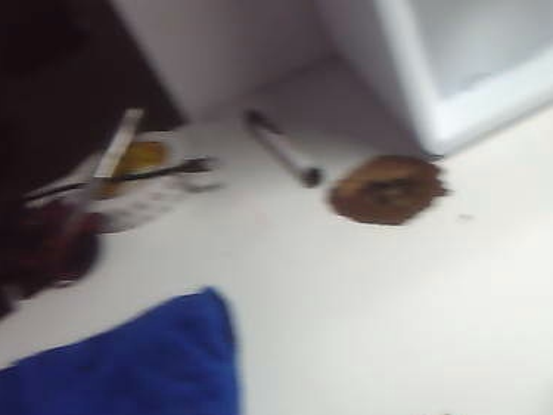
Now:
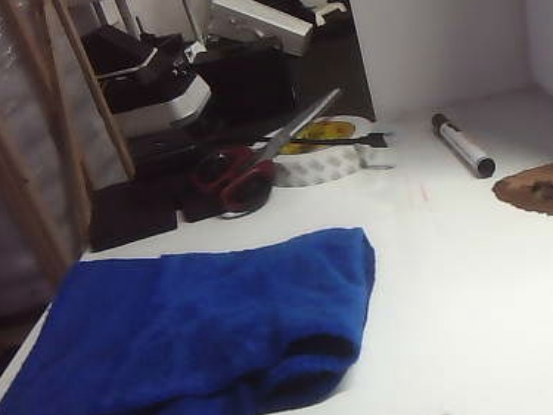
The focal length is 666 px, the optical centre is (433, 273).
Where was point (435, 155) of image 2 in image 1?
[260, 164]
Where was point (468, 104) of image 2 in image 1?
[276, 85]
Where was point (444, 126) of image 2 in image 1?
[261, 128]
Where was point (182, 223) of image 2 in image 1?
[14, 302]
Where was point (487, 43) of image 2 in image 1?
[277, 19]
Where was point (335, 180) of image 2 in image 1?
[164, 215]
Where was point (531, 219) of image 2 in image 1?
[368, 229]
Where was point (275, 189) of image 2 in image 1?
[103, 238]
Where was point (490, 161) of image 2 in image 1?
[316, 170]
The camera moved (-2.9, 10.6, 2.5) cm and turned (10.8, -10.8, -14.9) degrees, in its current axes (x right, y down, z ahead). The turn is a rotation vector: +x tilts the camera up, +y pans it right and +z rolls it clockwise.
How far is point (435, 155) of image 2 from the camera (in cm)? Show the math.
Match in image 1: (260, 164)
Lens distortion: small
With the camera's turn undone = (260, 164) rotated by (-10.8, 10.8, 14.9) degrees = (406, 268)
Parallax in y = 268 - 155 = 113 px
Pixels from centre = 268 - 273 = -5 px
Depth = (focal length * move down - pixels from centre * move ahead) / parallax = (666 * 10.6 - (-5) * 2.5) / 113 = (7059.6 - (-12.5)) / 113 = 7072.1 / 113 = 62.6 cm
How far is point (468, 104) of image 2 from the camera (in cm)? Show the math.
Match in image 1: (276, 85)
Lens distortion: small
With the camera's turn undone = (276, 85) rotated by (-10.8, 10.8, 14.9) degrees = (441, 201)
Parallax in y = 201 - 104 = 97 px
Pixels from centre = 201 - 273 = -72 px
Depth = (focal length * move down - pixels from centre * move ahead) / parallax = (666 * 10.6 - (-72) * 2.5) / 97 = (7059.6 - (-180)) / 97 = 7239.6 / 97 = 74.6 cm
